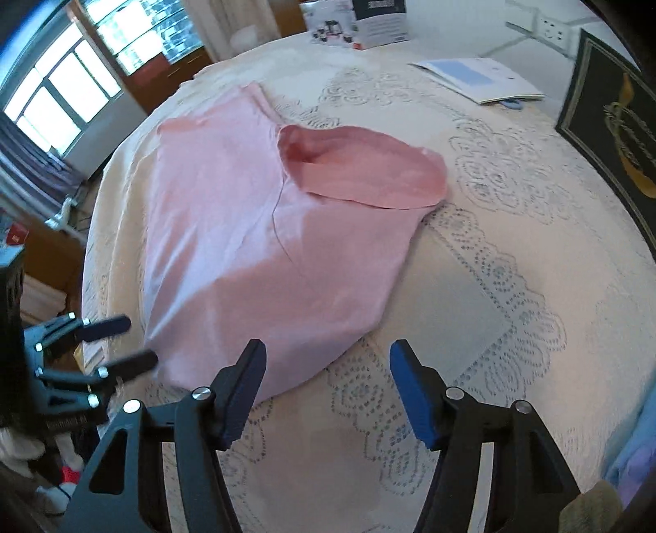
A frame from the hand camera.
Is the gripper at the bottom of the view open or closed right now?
Open
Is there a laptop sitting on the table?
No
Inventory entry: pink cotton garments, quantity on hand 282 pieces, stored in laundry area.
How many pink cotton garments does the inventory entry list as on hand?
282 pieces
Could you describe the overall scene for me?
A pink piece of clothing lies on a table covered with a cream, lace-patterned cloth, with dark gripper fingers in the foreground. Printed cards or booklets and a dark item with a gold design sit toward the far side of the table. Bright windows and curtains are visible in the upper left, and another dark robotic gripper reaches in from the left.
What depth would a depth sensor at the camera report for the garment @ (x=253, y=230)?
8.1 inches.
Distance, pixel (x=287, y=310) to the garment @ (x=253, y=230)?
3.1 inches.
